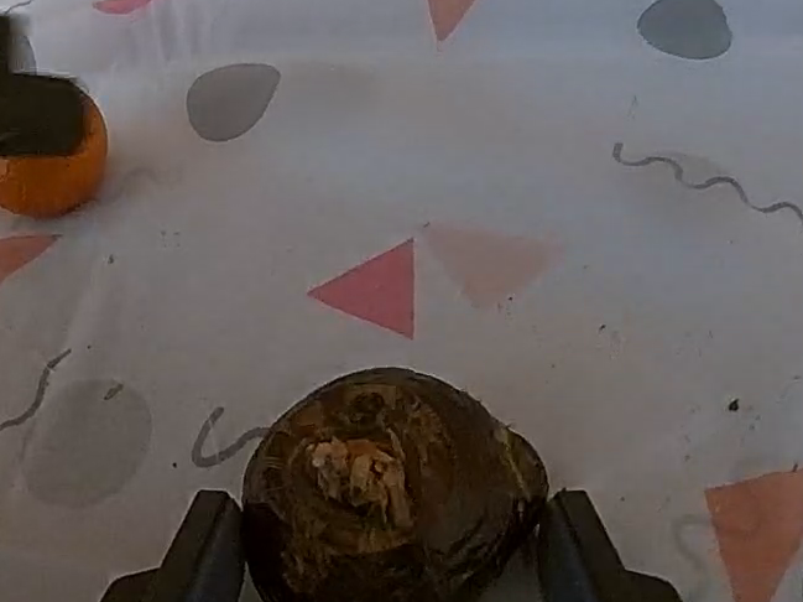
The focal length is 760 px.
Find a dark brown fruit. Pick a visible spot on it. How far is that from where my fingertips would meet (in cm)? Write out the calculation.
Where the fingertips would meet: pixel (395, 513), depth ≈ 12.9 cm
Dark brown fruit: pixel (389, 494), depth ≈ 10.2 cm
Forward = object depth - fingertip depth = 10.2 - 12.9 = -2.7 cm
Right of the fingertips ≈ -0.1 cm
Down from the fingertips ≈ -1.0 cm
Straight-line distance = √(forward² + right² + down²) = √((-2.7)² + (-0.1)² + (-1.0)²) = 2.9 cm
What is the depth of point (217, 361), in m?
0.156
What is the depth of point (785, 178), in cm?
17.0
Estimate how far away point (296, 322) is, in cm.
16.0
